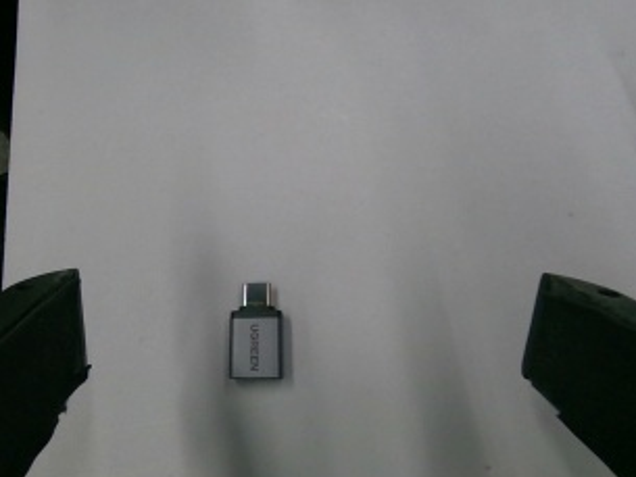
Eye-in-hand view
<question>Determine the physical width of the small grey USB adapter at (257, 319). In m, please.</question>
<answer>That'd be about 0.014 m.</answer>
